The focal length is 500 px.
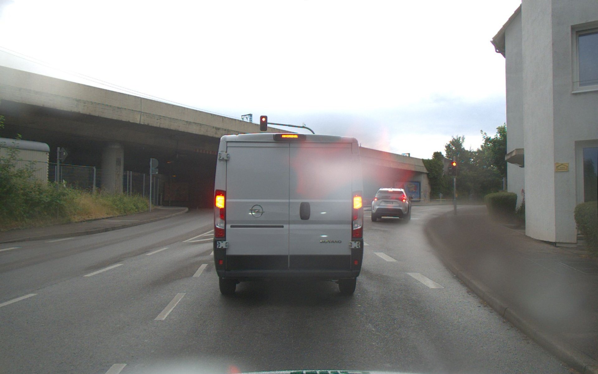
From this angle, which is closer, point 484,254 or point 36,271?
point 36,271

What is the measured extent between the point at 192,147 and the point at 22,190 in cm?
2330

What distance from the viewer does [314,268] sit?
671cm

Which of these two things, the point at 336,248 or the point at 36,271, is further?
the point at 36,271

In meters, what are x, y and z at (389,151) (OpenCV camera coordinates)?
(10.82, -3.88, 63.38)

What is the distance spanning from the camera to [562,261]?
379 inches

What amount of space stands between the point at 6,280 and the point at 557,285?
29.2 ft

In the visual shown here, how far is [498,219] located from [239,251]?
57.7 feet

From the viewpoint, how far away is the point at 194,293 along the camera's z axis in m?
7.52

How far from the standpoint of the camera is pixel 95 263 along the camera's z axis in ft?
34.3

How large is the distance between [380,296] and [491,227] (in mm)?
12562

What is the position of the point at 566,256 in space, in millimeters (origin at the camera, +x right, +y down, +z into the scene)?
(5382, 1414, 10297)

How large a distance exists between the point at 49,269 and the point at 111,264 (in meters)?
1.13

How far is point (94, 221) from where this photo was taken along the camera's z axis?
21690 mm

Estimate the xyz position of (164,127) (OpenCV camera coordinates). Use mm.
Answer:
(-10055, -3855, 36261)

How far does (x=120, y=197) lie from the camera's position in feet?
100

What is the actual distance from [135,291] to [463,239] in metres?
9.59

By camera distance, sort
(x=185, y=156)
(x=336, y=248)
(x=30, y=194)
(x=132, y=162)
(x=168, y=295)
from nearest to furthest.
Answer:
(x=336, y=248)
(x=168, y=295)
(x=30, y=194)
(x=185, y=156)
(x=132, y=162)

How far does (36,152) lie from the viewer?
2630 centimetres

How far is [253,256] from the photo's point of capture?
6.56 metres

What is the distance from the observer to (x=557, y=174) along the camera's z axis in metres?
12.5

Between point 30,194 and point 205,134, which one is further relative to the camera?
point 205,134

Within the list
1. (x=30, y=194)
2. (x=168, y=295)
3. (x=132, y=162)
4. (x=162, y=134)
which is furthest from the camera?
(x=132, y=162)
